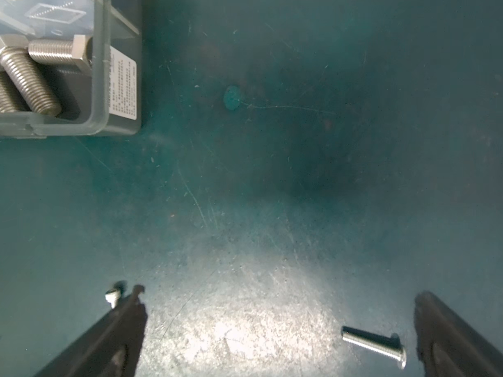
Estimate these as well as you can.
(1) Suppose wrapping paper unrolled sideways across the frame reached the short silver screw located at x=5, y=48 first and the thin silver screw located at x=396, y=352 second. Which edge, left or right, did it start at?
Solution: left
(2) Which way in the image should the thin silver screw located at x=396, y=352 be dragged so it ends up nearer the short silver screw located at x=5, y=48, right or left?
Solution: left
